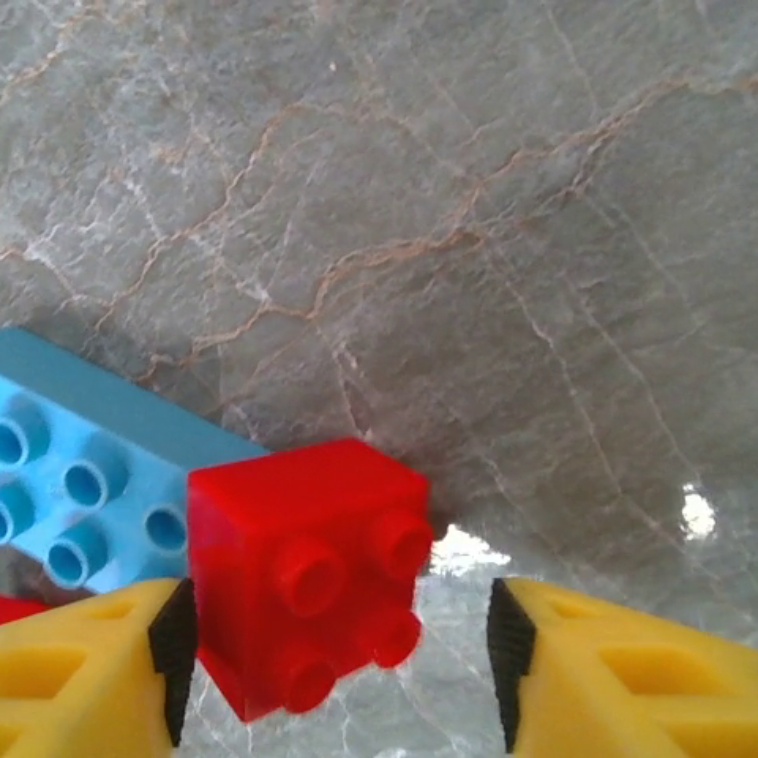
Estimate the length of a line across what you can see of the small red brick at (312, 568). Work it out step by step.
True size ~ 3.7 cm
Edge pixels: (296, 448), (329, 694)
Size in the image = sqrt((329 - 296)**2 + (694 - 448)**2) = 248 px
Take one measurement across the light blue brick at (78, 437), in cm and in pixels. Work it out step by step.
True size ~ 3.6 cm
Edge pixels: (23, 551), (110, 373)
Size in the image = sqrt((110 - 23)**2 + (551 - 373)**2) = 198 px
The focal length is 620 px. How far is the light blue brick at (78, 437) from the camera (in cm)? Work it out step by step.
Distance from the camera = focal length * true size / size in the image = 620 * 3.6 / 198 = 11.3 cm
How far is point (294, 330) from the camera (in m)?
0.108
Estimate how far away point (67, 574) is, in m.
0.105
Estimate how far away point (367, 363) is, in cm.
10.6
